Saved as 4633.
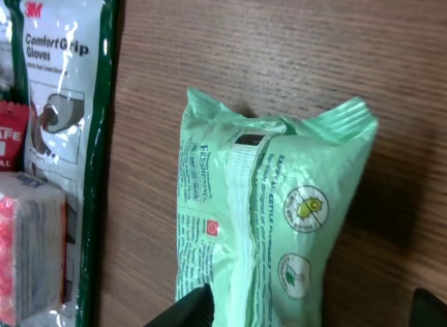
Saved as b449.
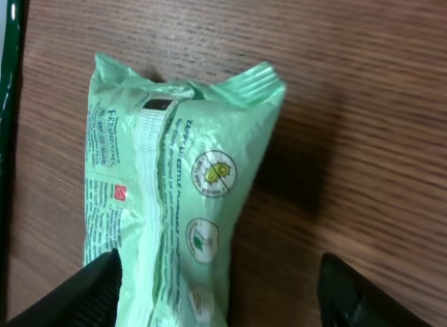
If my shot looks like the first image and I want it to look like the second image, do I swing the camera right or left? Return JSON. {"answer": "right"}
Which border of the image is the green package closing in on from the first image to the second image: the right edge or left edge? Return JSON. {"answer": "left edge"}
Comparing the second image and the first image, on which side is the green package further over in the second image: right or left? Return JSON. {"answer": "left"}
